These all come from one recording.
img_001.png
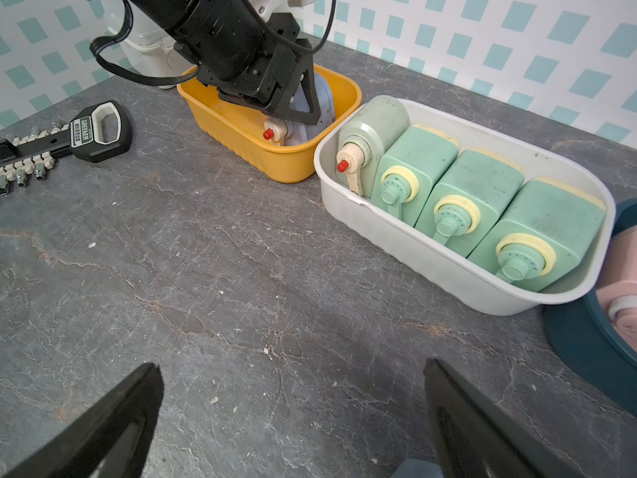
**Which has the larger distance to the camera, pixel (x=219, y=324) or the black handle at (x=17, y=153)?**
black handle at (x=17, y=153)

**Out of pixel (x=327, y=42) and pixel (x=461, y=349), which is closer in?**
pixel (x=461, y=349)

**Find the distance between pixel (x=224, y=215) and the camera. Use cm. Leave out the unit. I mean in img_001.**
31.8

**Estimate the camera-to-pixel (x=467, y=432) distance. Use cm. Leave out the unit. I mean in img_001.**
8.0

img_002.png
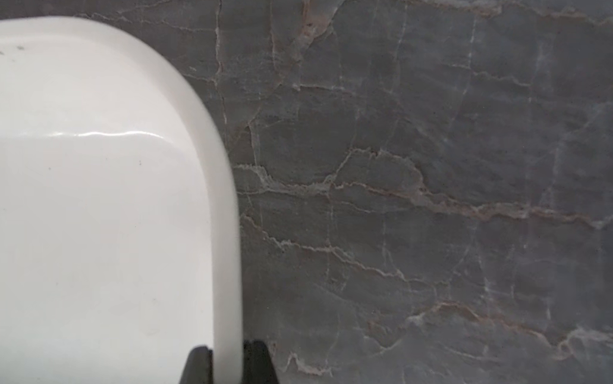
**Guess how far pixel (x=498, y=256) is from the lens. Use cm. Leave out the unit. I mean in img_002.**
16.4

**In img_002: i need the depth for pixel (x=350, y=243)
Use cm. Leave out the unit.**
16.1

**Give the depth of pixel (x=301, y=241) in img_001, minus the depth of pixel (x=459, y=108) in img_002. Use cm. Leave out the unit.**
14.0

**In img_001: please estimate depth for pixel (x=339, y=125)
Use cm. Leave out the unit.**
31.2

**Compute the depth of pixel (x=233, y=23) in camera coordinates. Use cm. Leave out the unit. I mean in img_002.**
16.0

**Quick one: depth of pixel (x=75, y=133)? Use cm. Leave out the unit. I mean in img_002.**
15.6

